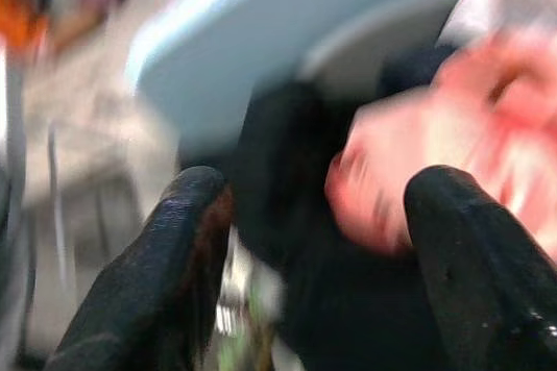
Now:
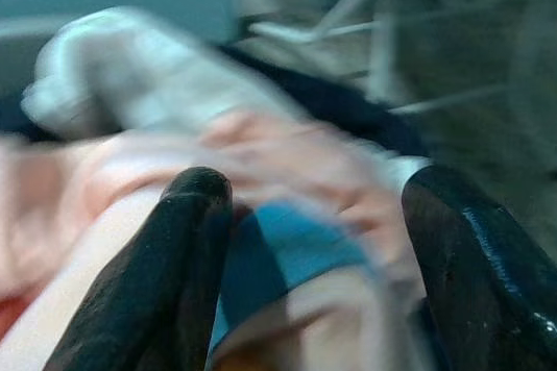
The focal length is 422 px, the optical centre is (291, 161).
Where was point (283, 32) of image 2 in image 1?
hidden
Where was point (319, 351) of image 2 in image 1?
out of view
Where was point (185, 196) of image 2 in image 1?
on the gripper
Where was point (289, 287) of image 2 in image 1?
out of view
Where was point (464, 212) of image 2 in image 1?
on the gripper
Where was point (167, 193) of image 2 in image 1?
on the gripper
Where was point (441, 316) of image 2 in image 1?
on the gripper
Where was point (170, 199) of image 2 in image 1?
on the gripper
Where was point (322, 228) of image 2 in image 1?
out of view
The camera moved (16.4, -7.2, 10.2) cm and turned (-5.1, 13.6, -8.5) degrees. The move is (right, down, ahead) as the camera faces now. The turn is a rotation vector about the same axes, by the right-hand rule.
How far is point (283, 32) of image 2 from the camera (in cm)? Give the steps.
Same point in image 1: hidden, so can't triangulate
Estimated depth ≈ 100.1 cm
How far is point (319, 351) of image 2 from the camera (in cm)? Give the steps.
Same point in image 1: out of view, so can't triangulate
Estimated depth ≈ 9.2 cm
